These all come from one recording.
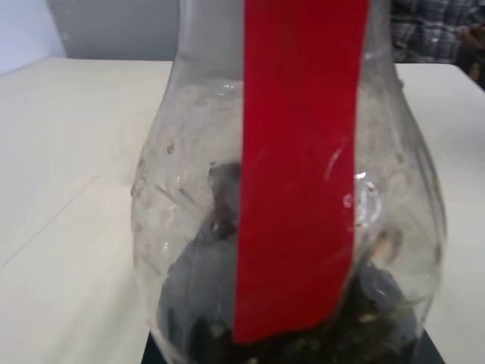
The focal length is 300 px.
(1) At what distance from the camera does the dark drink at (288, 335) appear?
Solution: 47 millimetres.
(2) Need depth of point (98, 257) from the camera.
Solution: 215 millimetres.
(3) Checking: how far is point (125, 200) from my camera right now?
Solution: 273 millimetres.
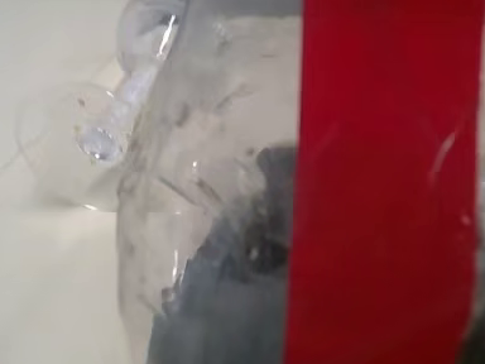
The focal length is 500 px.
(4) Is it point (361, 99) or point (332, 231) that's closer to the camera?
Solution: Point (332, 231).
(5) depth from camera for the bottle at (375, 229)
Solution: 80 millimetres.
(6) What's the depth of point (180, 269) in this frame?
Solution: 117 millimetres.
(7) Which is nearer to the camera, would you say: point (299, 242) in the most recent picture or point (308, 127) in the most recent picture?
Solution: Point (299, 242) in the most recent picture.
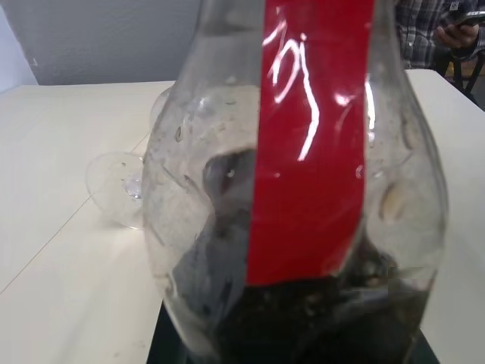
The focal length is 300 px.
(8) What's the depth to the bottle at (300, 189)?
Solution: 61 millimetres.
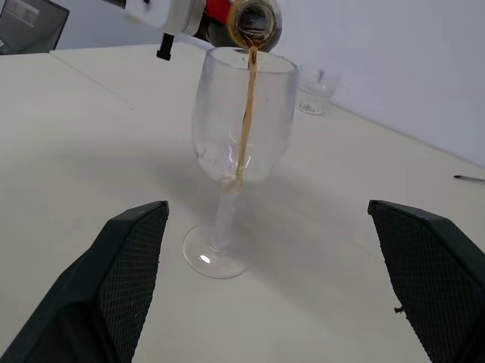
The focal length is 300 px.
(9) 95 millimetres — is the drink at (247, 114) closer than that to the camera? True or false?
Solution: False.
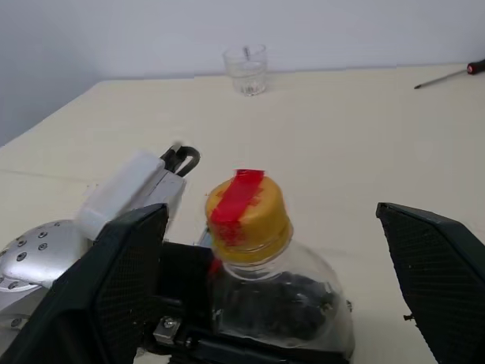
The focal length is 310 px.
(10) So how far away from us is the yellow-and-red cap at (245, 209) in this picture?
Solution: 101 millimetres.
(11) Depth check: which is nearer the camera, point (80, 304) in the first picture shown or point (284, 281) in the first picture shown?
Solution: Point (284, 281) in the first picture shown.
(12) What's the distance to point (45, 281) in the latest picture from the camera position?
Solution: 152 millimetres.
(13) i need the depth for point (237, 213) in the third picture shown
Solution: 69 millimetres.
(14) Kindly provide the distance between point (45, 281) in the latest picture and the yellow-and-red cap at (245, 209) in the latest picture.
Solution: 118 millimetres.
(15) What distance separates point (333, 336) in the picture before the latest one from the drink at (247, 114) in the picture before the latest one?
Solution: 185 millimetres.
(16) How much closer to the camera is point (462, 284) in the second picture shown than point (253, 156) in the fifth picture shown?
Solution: 368 millimetres.
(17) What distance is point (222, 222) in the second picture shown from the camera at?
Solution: 87 millimetres.
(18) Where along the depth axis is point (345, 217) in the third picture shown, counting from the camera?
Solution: 63 millimetres.
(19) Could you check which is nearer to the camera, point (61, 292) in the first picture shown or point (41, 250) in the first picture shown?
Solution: Point (61, 292) in the first picture shown.
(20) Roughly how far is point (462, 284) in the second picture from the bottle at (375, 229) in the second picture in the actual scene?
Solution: 15 millimetres.
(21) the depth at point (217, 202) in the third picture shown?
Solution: 79 millimetres.
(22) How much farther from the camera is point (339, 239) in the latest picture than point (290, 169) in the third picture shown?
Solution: 239 millimetres.
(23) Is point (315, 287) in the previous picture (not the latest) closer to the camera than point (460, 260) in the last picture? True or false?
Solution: False.
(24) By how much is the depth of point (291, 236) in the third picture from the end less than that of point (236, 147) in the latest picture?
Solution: 409 millimetres.
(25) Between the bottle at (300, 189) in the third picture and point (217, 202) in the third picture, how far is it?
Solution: 26 millimetres.
